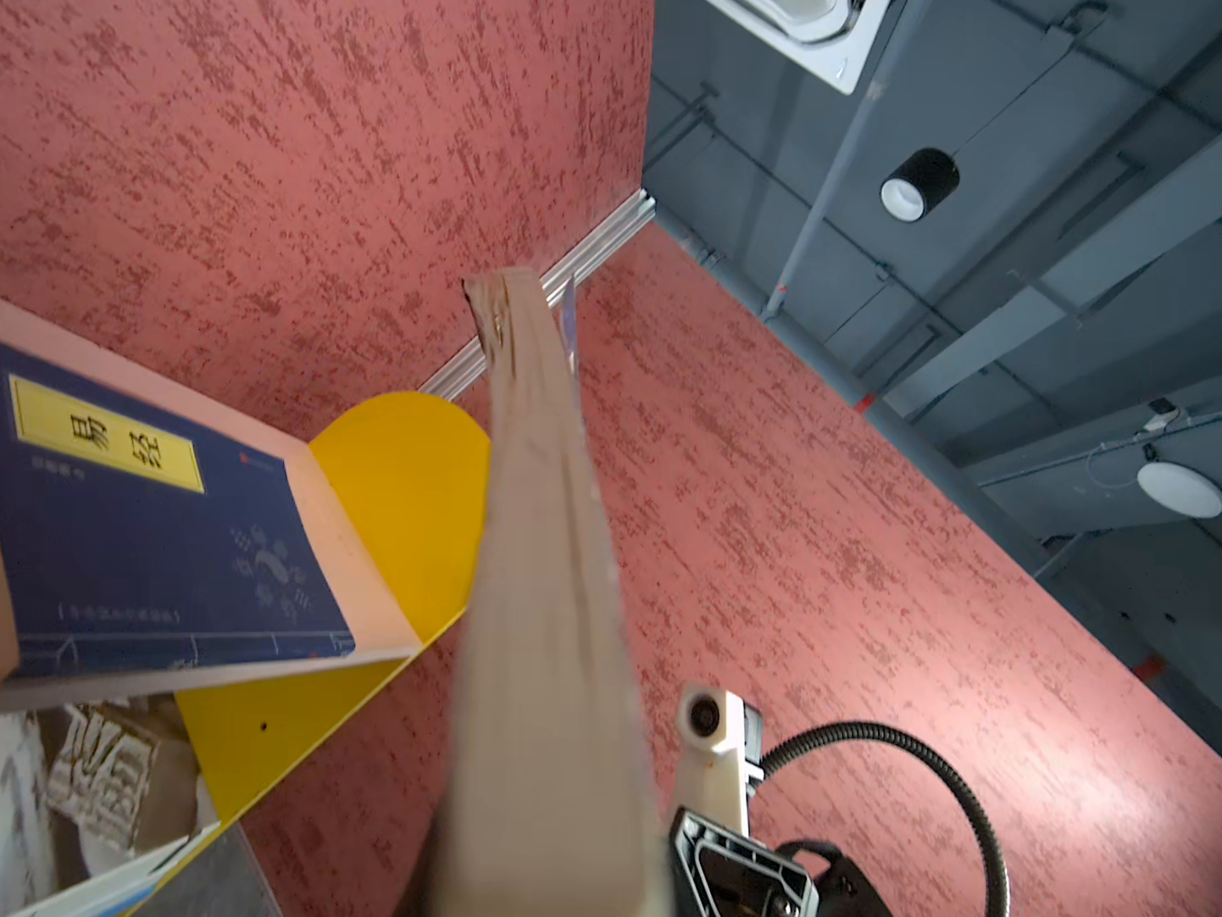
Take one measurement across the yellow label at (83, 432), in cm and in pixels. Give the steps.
Physical size ≈ 8.6 cm
Edge pixels: (13, 406), (201, 477)
Size in pixels = sqrt((201 - 13)^2 + (477 - 406)^2) = 201 px
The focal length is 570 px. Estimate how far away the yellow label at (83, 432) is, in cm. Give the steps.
Depth = focal length * physical size / size in pixels = 570 * 8.6 / 201 = 24.4 cm
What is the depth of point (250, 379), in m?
0.586
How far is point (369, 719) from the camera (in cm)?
77.8
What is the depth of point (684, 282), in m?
0.853
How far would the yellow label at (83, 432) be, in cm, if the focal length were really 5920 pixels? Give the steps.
Depth = focal length * physical size / size in pixels = 5920 * 8.6 / 201 = 253.3 cm
